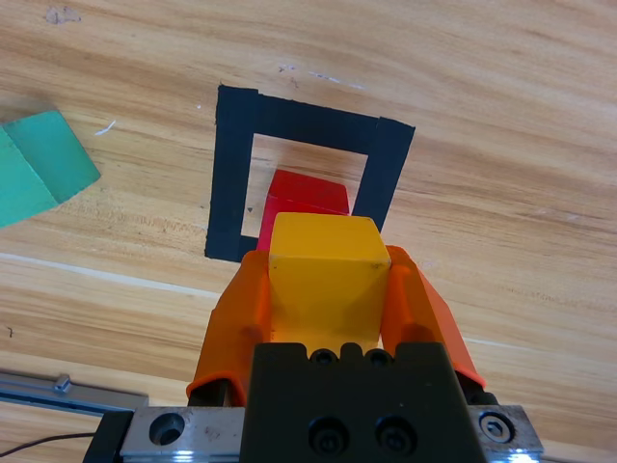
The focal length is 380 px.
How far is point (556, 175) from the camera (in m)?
0.205
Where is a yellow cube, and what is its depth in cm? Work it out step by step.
Location: (329, 259)
Opposite edges: (270, 281), (386, 288)
Size in pixels = sqrt((386 - 270)^2 + (288 - 281)^2) = 116 px
Actual size ≈ 3.9 cm
Distance = focal length * actual size / size in pixels = 380 * 3.9 / 116 = 12.8 cm
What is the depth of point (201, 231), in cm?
22.9
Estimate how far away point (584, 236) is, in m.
0.222
